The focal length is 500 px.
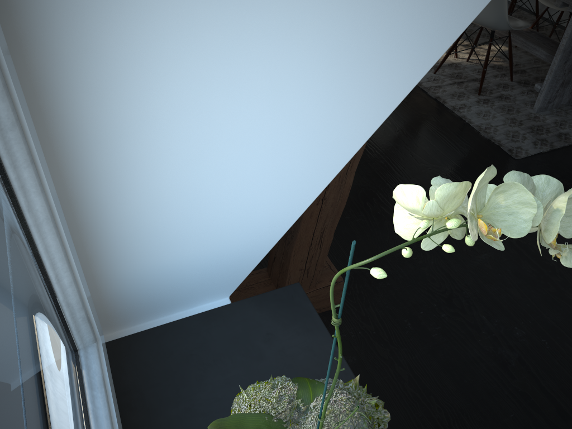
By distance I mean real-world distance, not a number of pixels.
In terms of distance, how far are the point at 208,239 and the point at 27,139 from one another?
0.31 metres

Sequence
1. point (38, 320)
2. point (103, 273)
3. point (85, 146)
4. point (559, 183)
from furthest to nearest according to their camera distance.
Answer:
point (38, 320)
point (103, 273)
point (85, 146)
point (559, 183)

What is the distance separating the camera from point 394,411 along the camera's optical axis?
5.42 feet

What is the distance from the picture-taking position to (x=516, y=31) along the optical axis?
3660 millimetres

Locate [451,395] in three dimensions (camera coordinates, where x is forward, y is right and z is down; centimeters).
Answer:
(171, 57, 62)

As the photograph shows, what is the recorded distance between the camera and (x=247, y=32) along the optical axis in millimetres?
517

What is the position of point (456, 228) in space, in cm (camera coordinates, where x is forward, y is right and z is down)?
(31, 11, 1)

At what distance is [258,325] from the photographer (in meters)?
0.74

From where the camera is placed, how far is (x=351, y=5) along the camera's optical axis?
1.79 ft

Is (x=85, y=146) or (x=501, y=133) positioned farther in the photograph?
(x=501, y=133)

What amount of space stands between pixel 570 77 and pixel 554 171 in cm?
80

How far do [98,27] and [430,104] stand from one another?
3075 mm

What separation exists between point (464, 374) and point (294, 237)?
0.80m

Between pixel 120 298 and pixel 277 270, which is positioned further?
pixel 277 270

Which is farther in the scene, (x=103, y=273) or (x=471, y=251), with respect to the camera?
(x=471, y=251)

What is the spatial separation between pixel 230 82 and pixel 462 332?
65.5 inches

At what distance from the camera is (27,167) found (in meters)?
0.41

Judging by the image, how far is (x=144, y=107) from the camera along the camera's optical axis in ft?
1.71

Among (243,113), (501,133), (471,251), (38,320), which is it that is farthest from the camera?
(38,320)

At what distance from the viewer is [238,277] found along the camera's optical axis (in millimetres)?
761

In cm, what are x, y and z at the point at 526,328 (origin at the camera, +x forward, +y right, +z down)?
(194, 94, 45)

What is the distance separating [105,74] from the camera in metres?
0.48

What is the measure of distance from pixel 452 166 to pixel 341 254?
975mm
